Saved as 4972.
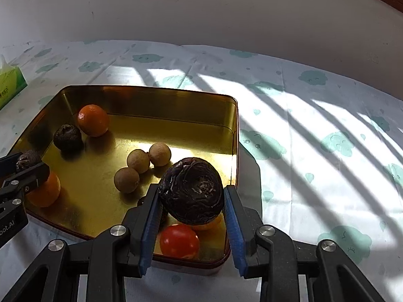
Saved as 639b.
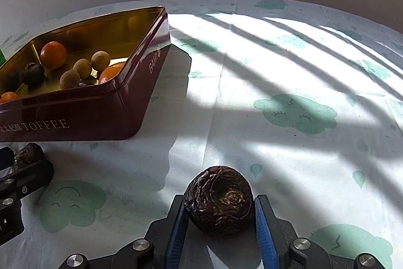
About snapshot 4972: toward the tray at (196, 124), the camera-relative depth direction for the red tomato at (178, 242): farther
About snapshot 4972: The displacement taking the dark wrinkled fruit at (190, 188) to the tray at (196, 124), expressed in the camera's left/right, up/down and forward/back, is 0.6 cm to the right, 4.2 cm up and 15.9 cm forward.
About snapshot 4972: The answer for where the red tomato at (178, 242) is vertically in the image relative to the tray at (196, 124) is down.
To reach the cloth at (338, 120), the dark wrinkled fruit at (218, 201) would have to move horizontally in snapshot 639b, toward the right.
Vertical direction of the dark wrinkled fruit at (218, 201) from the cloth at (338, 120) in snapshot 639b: down
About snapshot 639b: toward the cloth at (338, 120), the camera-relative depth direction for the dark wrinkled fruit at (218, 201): farther
